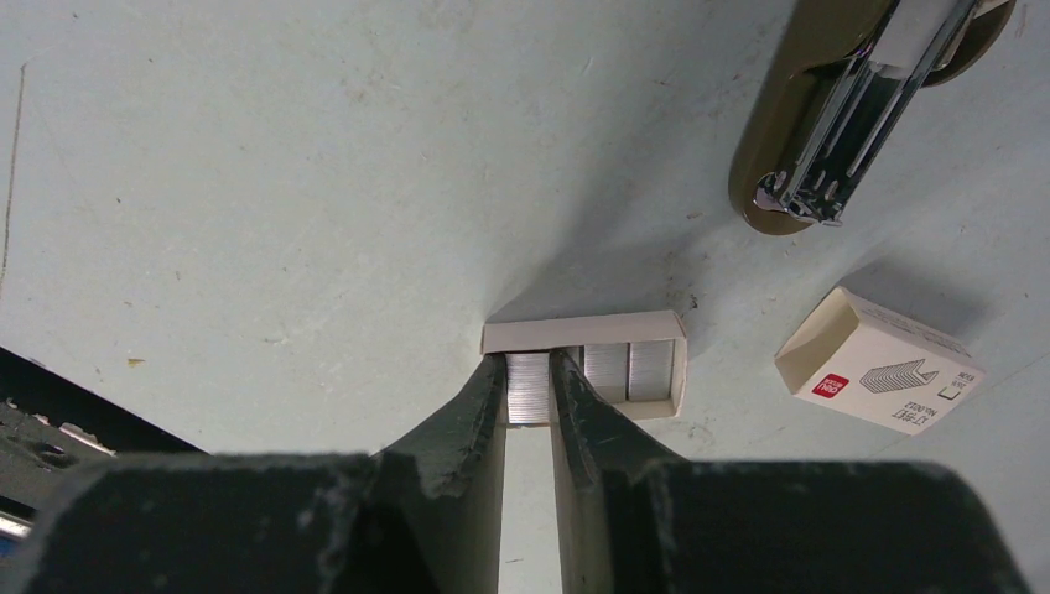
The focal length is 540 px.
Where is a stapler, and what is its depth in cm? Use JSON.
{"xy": [869, 50], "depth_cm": 10.2}
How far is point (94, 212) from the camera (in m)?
0.123
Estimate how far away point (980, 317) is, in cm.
17.0
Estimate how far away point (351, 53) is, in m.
0.111
